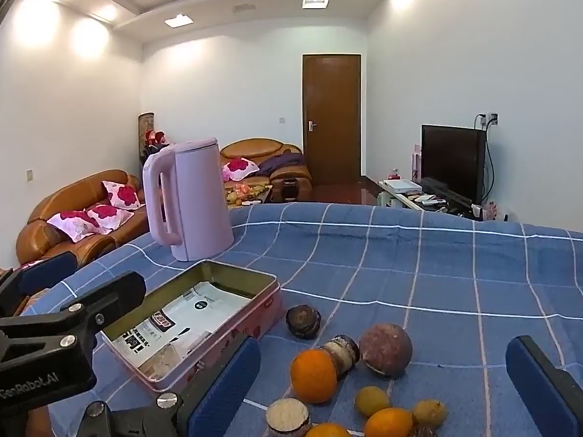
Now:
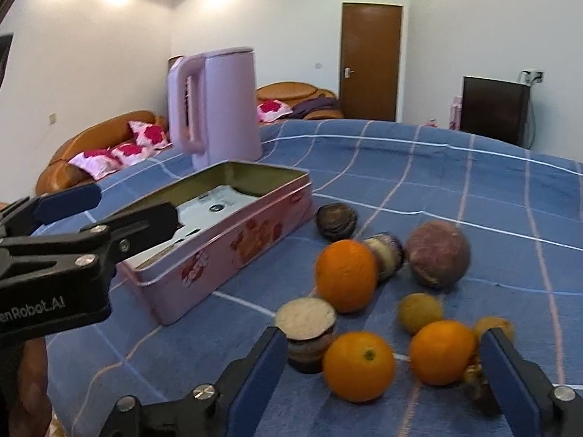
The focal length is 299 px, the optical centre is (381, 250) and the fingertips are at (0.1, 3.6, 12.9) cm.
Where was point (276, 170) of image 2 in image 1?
[249, 272]
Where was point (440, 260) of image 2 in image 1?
[385, 359]
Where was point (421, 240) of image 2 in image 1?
[370, 343]
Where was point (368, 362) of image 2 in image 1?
out of view
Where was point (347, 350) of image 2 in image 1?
out of view
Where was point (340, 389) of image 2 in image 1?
out of view
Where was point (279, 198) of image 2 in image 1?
[255, 306]
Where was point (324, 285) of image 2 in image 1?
[298, 386]
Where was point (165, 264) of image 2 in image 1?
[175, 374]
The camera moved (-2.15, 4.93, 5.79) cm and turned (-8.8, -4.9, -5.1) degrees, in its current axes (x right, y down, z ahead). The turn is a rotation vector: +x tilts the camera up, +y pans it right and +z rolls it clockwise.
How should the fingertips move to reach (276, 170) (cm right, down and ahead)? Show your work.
Match in image 1: (249, 272)
Lens distortion: too large to triangulate
Depth: about 31.2 cm
Right of the camera: about -11.8 cm
Down from the camera: about -9.0 cm
Offset = (right, down, depth) - fingertips = (-11.8, -9.0, 31.2) - (0.1, 3.6, 12.9) = (-11.9, -12.6, 18.3) cm
Between the fingers? no
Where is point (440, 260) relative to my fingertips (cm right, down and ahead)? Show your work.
Match in image 1: (385, 359)
Lens distortion: too large to triangulate
Depth: about 20.0 cm
Right of the camera = (x - centre x) * depth / focal length = (440 - 381) * 20.0 / 299 = 3.9 cm
Down from the camera = (y - centre y) * depth / focal length = (260 - 250) * 20.0 / 299 = 0.7 cm
Offset = (right, down, depth) - fingertips = (3.9, 0.7, 20.0) - (0.1, 3.6, 12.9) = (3.8, -2.9, 7.1) cm
Between the fingers? no
